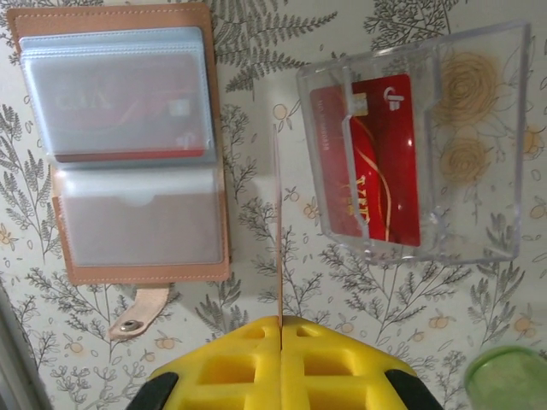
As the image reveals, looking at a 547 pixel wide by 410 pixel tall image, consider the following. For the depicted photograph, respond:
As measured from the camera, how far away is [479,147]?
20.0 centimetres

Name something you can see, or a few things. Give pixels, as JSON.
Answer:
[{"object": "clear box", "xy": [479, 145]}]

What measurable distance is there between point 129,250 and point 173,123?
0.085 metres

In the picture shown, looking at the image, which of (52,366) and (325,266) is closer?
(325,266)

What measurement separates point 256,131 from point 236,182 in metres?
0.033

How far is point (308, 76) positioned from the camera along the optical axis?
18.7 centimetres

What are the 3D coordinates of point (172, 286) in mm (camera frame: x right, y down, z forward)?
(-72, 57, 231)

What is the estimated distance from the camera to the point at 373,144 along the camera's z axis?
16.5 cm

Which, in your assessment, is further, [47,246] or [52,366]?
[52,366]

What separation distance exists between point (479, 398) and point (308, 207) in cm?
20.0

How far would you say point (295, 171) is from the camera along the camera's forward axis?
0.672ft

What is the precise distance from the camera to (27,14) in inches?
6.69

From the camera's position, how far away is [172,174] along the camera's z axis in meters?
0.193

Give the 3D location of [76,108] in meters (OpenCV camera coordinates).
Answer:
(-0.108, -0.052, 0.179)

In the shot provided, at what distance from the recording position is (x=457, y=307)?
23.9cm

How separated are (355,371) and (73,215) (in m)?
0.194

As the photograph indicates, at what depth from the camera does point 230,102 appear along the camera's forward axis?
0.191 meters

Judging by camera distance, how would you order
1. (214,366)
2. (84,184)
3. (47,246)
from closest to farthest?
(214,366), (84,184), (47,246)
